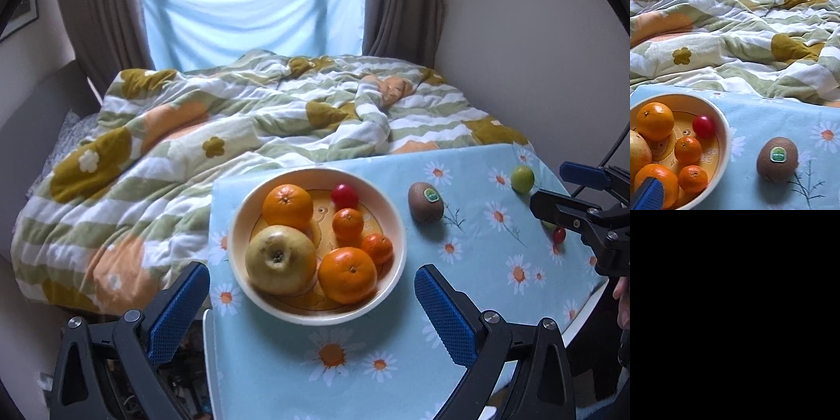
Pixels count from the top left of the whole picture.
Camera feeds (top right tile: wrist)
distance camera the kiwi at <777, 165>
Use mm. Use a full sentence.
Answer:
Along the camera's viewing axis, the kiwi at <777, 165> is 270 mm out.
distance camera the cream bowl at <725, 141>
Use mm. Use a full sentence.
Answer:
Along the camera's viewing axis, the cream bowl at <725, 141> is 295 mm out.
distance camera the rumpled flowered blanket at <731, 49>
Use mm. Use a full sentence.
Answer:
Along the camera's viewing axis, the rumpled flowered blanket at <731, 49> is 739 mm out.
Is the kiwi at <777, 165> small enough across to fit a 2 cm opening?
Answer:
no
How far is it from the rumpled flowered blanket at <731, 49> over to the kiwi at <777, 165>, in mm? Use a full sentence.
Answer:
The distance from the rumpled flowered blanket at <731, 49> to the kiwi at <777, 165> is 555 mm.
